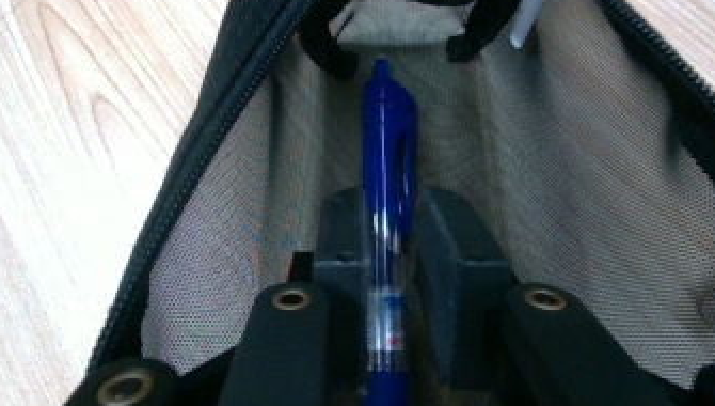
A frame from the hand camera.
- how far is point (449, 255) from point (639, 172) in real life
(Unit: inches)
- 3.8 in
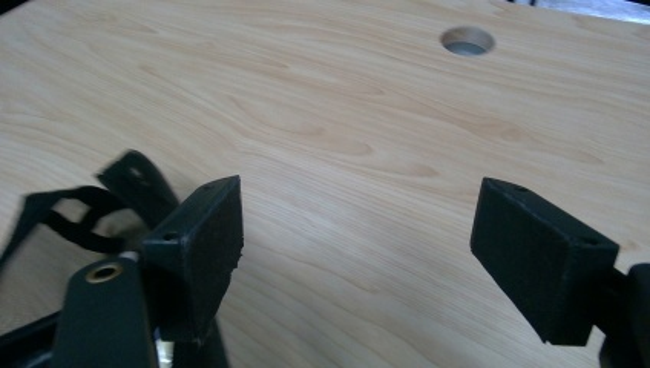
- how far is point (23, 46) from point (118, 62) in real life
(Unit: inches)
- 5.4 in
